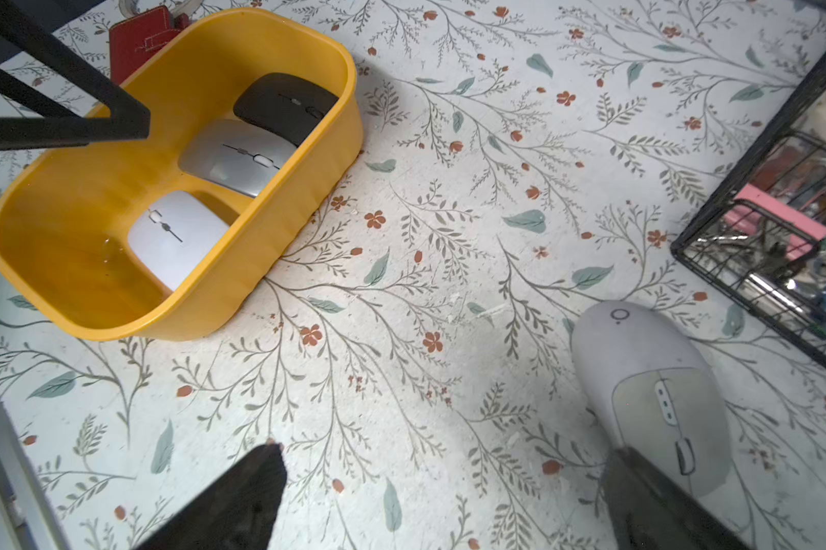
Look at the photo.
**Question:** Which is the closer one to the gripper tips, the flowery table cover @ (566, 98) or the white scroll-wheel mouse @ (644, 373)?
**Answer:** The white scroll-wheel mouse

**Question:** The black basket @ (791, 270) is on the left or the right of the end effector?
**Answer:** Right

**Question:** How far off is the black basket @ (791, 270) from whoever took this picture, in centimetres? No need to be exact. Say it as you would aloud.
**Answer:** Twenty-two centimetres

